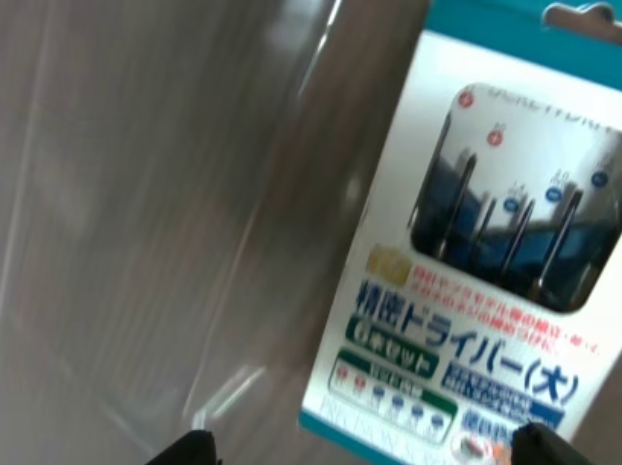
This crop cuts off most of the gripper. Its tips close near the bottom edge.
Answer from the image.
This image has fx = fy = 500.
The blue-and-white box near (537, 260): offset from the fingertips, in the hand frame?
3.9 cm right / 2.4 cm up / 3.4 cm forward
